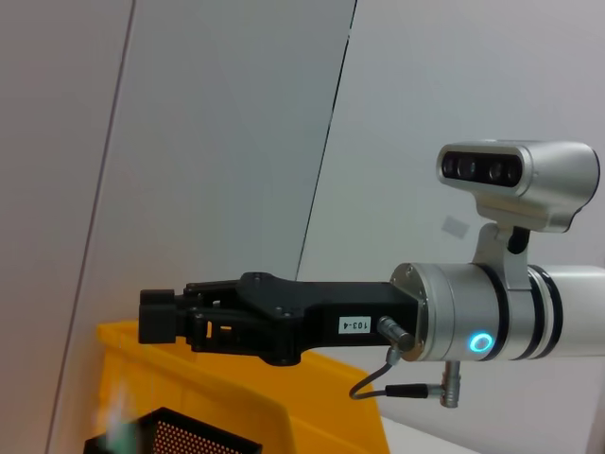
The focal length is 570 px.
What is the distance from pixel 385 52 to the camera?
0.779 m

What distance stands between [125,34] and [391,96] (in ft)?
1.395

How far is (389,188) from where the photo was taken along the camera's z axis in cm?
77.5

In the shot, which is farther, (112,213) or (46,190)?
(112,213)

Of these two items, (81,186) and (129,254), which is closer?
(81,186)

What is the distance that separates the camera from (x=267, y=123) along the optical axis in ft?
2.154

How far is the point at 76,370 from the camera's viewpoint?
0.467 m

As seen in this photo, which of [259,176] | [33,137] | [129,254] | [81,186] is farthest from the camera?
[259,176]

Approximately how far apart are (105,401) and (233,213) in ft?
0.785

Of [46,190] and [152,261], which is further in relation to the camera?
[152,261]

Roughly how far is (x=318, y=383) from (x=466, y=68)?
0.456 meters

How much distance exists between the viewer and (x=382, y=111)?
78.0cm

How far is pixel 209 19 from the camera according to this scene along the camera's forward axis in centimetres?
52.1

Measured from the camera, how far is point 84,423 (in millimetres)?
491

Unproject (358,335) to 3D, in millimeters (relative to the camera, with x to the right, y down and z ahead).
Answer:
(34, 57, 313)

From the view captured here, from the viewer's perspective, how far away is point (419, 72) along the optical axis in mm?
761

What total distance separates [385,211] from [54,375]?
47.0 centimetres

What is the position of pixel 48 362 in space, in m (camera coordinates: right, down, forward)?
(-0.188, 0.101, 0.441)

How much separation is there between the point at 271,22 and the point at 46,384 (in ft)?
1.357

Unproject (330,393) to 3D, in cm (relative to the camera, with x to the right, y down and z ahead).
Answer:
(3.0, 14.4, 50.4)

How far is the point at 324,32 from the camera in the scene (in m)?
0.731

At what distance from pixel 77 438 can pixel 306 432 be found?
0.194 metres

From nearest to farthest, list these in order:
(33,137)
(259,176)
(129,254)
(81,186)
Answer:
(33,137), (81,186), (129,254), (259,176)
